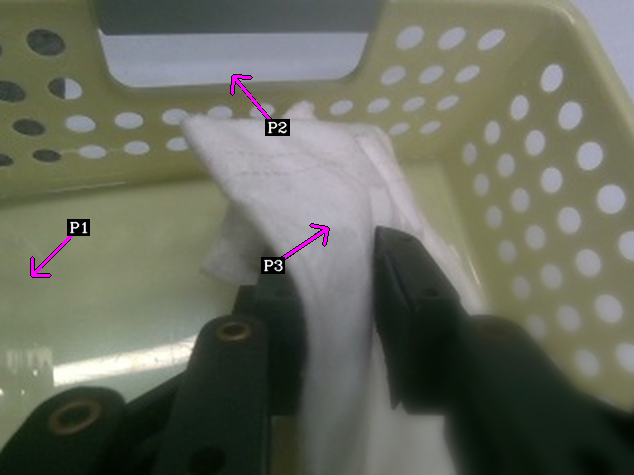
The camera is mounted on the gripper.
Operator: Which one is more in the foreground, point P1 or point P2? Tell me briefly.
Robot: Point P1 is nearer the lens.
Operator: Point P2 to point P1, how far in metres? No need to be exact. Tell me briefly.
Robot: The distance is about 0.12 metres.
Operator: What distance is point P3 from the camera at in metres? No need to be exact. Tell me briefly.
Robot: It's about 0.09 metres away.
